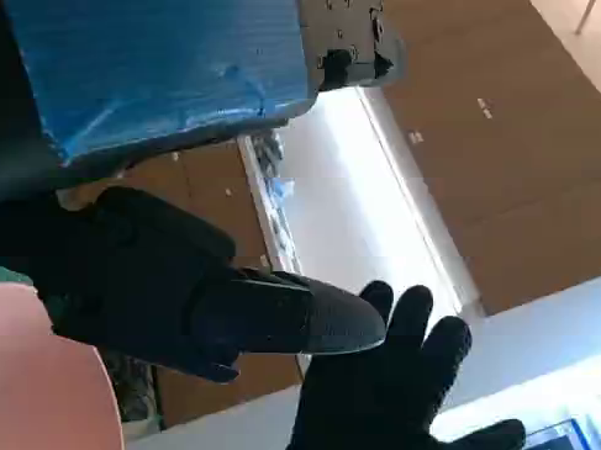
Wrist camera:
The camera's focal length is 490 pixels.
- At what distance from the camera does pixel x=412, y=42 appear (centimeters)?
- 235.8 centimeters
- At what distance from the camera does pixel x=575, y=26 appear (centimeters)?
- 250.0 centimeters
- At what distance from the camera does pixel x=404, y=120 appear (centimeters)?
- 218.8 centimeters
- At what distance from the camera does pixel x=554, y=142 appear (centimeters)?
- 197.1 centimeters
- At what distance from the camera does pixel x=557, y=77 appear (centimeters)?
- 210.4 centimeters
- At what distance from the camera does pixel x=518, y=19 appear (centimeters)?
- 228.5 centimeters
